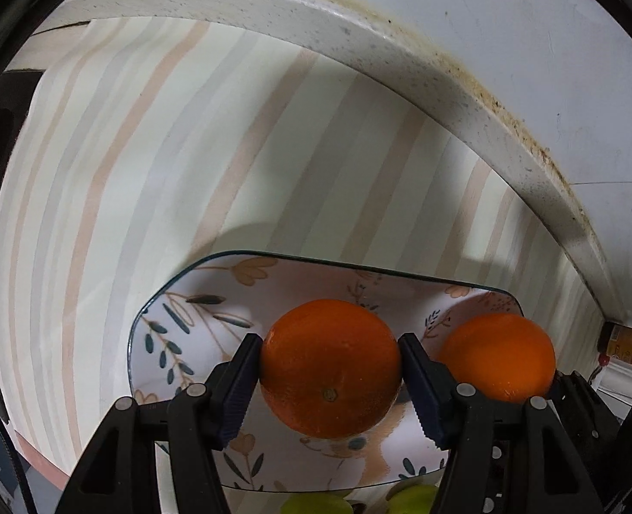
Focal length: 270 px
**The striped tabletop at pixel (154, 147) or the small orange at pixel (330, 367): which one is farther away from the camera?**
the striped tabletop

**Give me the range from the camera to the plate at pixel (190, 311).**
12.0 cm

**Which one is more distant from the lens: point (395, 269) or point (227, 175)?**
point (395, 269)

